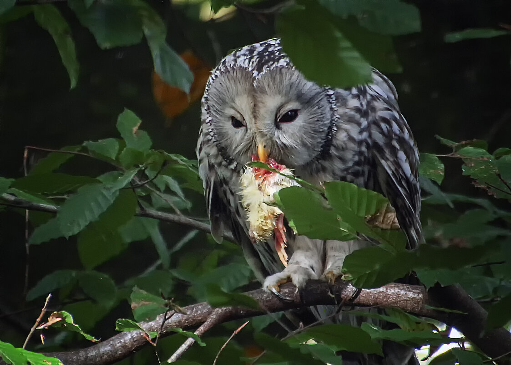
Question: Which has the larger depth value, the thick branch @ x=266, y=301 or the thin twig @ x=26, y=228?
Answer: The thin twig.

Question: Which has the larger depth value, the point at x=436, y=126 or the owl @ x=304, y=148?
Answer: The point at x=436, y=126.

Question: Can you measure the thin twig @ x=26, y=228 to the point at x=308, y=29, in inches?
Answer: 27.6 inches.

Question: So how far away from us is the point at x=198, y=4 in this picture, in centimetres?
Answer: 126.8 centimetres.

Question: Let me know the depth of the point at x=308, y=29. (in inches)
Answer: 26.0 inches.

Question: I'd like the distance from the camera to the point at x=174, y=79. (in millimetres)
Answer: 908 millimetres.

